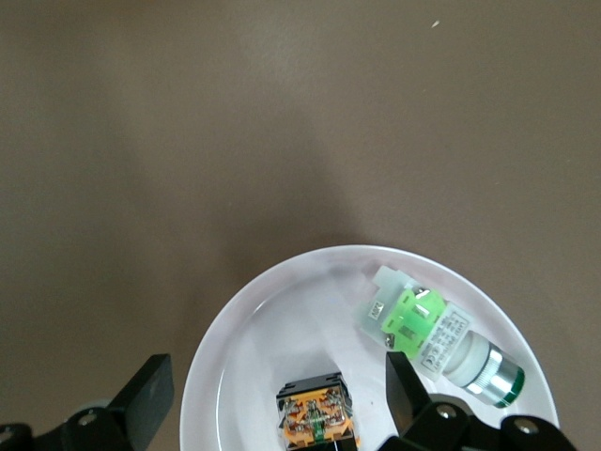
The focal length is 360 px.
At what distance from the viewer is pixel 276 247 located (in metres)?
0.215

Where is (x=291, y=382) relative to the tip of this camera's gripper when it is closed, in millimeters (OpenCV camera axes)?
(5, 25, 34)

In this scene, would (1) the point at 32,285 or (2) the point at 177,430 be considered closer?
(2) the point at 177,430

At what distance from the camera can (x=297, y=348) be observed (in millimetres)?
201

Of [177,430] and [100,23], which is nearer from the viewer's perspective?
[177,430]

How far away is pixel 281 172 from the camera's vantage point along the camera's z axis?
221mm

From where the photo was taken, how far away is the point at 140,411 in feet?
0.394

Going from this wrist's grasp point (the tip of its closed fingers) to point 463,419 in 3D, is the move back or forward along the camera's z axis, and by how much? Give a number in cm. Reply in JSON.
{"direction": "back", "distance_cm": 6.4}

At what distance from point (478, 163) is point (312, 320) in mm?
132

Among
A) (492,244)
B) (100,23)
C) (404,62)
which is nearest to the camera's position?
(492,244)

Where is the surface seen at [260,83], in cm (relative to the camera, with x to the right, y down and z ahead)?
(-2.7, -9.2, 23.2)

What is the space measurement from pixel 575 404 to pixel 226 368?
18.4 cm

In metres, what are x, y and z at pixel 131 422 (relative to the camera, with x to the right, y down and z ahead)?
(-0.054, 0.062, 0.114)

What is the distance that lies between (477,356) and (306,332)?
0.086 m

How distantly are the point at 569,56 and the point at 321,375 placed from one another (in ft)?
0.773

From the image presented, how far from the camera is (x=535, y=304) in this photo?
195mm

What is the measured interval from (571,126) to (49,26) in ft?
1.147

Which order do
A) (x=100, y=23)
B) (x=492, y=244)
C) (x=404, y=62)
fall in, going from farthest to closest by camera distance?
(x=100, y=23), (x=404, y=62), (x=492, y=244)

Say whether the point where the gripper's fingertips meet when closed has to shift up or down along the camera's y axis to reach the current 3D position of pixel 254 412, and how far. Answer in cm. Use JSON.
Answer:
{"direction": "down", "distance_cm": 4.2}

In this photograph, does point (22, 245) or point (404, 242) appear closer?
point (404, 242)

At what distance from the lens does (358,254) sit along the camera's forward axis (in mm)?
196

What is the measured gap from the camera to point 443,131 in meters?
0.215

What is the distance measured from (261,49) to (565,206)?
8.11 inches

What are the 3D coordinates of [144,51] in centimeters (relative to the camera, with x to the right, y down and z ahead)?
(-10.8, -12.0, 24.5)

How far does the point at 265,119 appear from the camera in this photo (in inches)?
8.98

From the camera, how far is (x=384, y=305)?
7.14 inches

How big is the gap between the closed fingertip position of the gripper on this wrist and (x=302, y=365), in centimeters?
4.1
